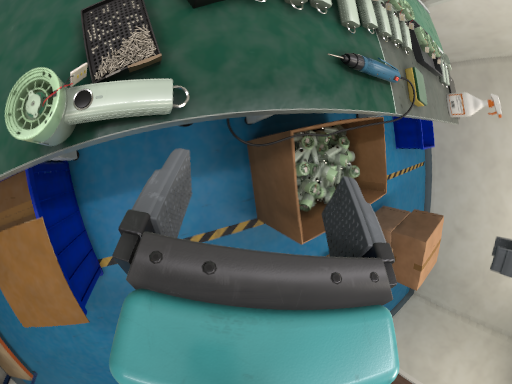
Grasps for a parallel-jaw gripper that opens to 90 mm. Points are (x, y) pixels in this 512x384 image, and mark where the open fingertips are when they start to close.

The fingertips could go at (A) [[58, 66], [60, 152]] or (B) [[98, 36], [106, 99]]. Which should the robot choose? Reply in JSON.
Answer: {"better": "A", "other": "finger_hits_object"}

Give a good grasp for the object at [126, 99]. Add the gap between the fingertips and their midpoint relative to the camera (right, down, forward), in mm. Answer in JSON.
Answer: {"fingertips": [[63, 68], [67, 143]], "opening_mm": 78, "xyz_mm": [-175, -80, 115]}

